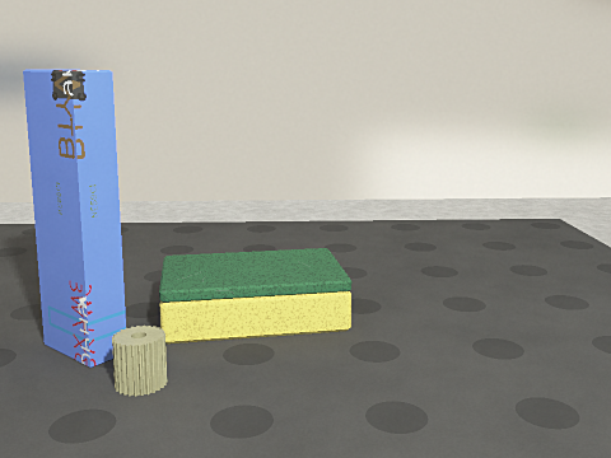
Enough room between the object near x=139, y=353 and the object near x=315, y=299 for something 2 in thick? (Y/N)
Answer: N
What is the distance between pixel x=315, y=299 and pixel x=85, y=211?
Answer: ~5 in
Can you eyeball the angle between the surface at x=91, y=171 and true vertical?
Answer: ~0°
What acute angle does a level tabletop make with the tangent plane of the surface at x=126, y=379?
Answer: ~89°
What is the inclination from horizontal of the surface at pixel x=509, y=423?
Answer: ~0°
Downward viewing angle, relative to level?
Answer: ~14°
